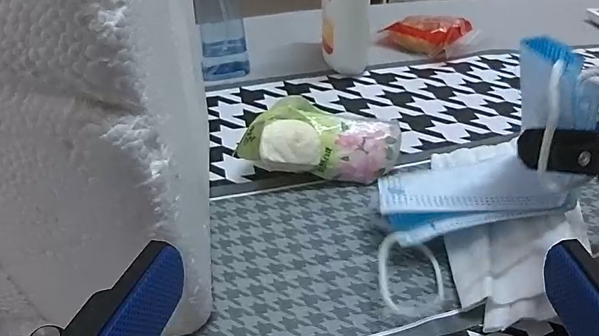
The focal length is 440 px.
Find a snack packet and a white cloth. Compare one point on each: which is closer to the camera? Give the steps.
Snack packet: at (324, 141), depth ~ 24.1 cm
White cloth: at (508, 275), depth ~ 17.7 cm
Comparison: 17.7 < 24.1
Answer: white cloth
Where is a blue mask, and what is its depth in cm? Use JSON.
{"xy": [554, 77], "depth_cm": 15.2}
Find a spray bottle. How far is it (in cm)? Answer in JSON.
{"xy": [221, 20], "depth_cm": 33.6}
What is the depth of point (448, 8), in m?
0.52
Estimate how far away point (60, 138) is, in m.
0.10
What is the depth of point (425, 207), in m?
0.20
